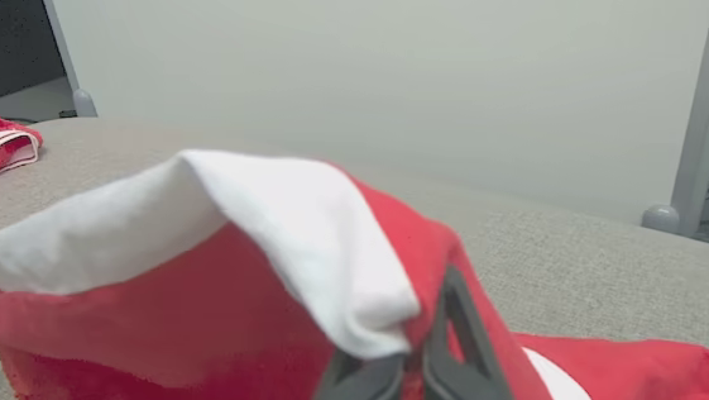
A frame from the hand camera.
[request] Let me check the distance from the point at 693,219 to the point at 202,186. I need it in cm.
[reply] 68.7 cm
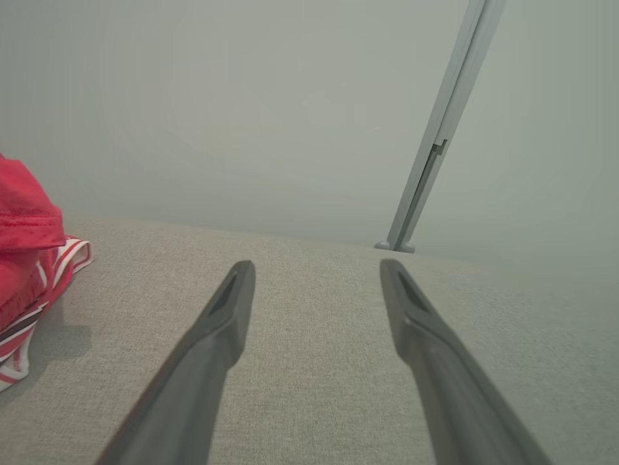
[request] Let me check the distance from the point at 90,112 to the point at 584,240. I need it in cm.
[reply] 123.0 cm
